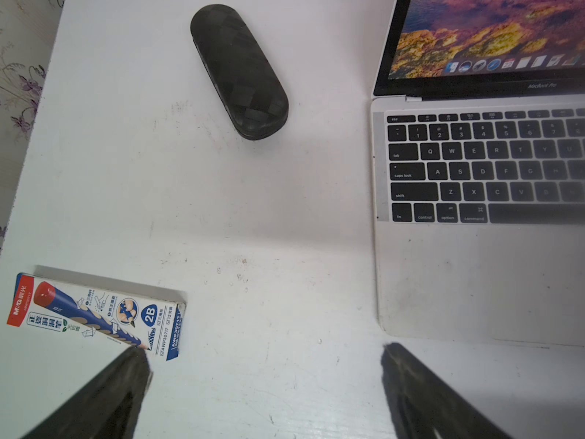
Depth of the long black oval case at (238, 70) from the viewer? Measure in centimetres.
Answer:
24 cm
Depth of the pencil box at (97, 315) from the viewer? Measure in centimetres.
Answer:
22 cm
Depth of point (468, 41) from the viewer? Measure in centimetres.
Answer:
22 cm
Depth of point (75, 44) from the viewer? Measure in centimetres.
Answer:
30 cm
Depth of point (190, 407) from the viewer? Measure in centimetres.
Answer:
22 cm
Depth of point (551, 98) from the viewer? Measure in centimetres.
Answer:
25 cm
